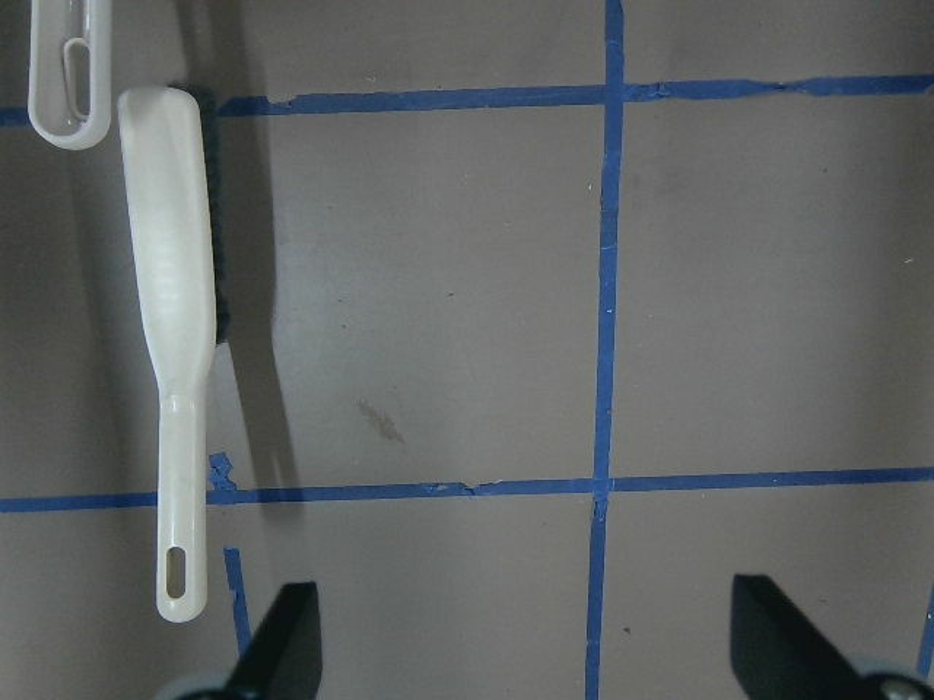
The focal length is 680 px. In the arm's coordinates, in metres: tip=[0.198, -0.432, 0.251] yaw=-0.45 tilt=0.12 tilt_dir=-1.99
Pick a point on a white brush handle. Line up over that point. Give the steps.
White brush handle: at (161, 120)
Going straight down, the gripper lands at: (488, 348)
Error right in the picture ≈ -0.156 m
Error up in the picture ≈ 0.130 m
Picture right, in the arm's axes = (cos(yaw), sin(yaw)) = (cos(-0.45), sin(-0.45)) = (0.900, -0.435)
Picture up, in the arm's axes = (-sin(yaw), cos(yaw)) = (0.435, 0.900)
Move = error right × picture right + error up × picture up = -0.156 × (0.900, -0.435) + 0.130 × (0.435, 0.900) = (-0.084, 0.185) m
New position = tip + move = (0.198, -0.432) + (-0.084, 0.185) = (0.114, -0.247) m
Length of the move = √((-0.084)² + 0.185²) = 0.203 m
Lined up already (within 0.02 m)? 0.203 ≥ 0.02, so no
